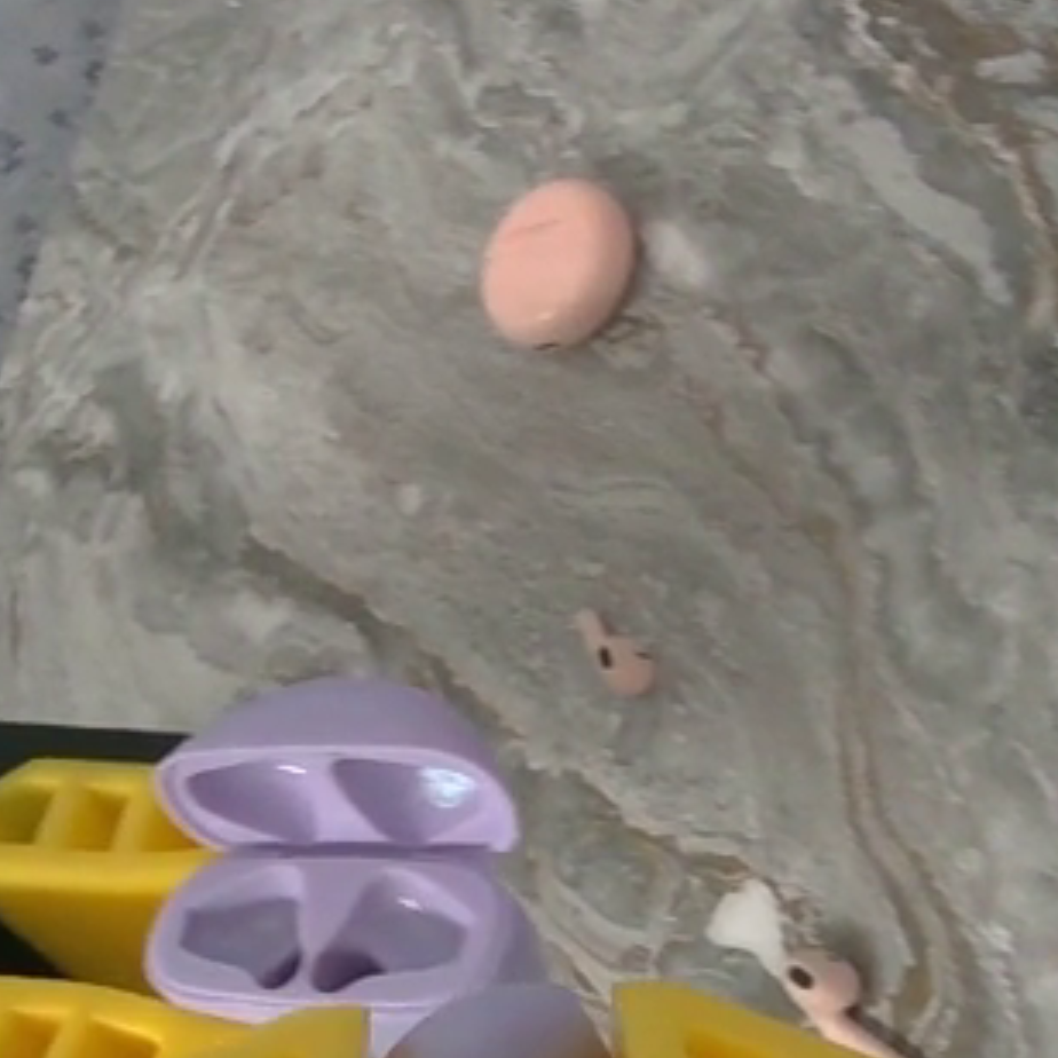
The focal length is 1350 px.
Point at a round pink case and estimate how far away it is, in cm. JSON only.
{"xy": [558, 262], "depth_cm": 37.3}
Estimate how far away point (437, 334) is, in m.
0.436
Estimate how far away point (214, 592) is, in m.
0.494
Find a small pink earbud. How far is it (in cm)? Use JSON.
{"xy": [613, 654], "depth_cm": 33.0}
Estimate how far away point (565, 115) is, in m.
0.418
